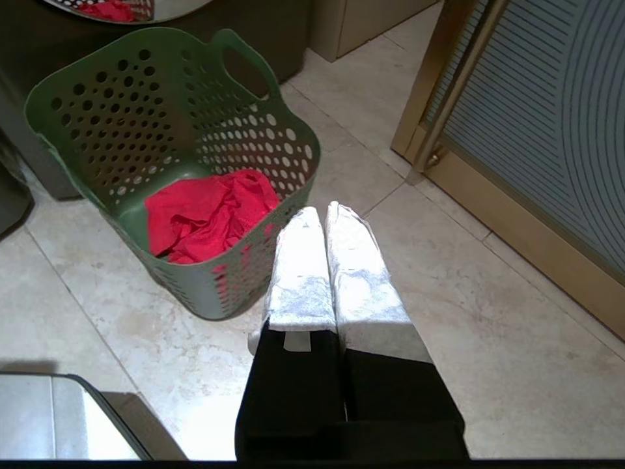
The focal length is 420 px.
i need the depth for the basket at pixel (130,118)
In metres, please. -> ~0.693 m
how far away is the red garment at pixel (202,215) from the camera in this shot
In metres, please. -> ~0.721 m
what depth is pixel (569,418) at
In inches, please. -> ~27.5 in
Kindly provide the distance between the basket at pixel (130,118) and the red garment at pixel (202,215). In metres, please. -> ~0.204 m
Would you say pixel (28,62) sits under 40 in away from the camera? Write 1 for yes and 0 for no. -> 1
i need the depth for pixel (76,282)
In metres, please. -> ~0.726 m
